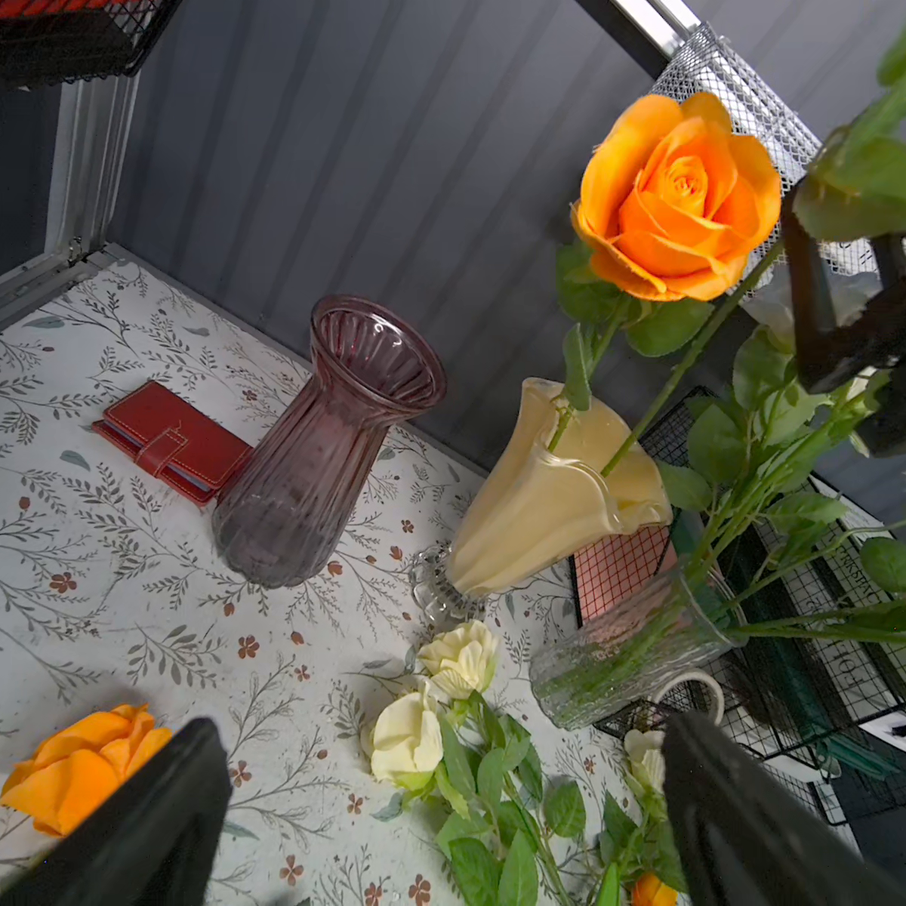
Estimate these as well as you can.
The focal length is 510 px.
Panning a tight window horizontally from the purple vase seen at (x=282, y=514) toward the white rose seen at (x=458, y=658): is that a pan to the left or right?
Right

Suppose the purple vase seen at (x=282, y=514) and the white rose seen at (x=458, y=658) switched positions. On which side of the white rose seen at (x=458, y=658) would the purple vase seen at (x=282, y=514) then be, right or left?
Right

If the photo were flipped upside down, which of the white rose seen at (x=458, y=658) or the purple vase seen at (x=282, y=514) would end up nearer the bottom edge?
The purple vase

